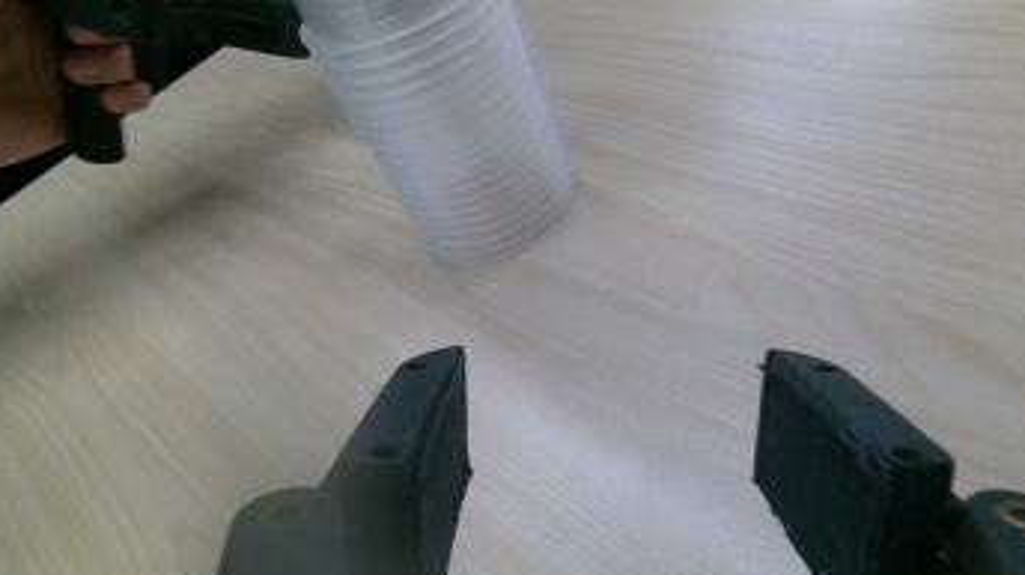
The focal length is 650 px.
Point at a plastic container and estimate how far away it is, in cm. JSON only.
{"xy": [427, 64], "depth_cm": 19.7}
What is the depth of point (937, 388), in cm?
17.3
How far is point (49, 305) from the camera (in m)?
0.344
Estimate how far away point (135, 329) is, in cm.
30.5
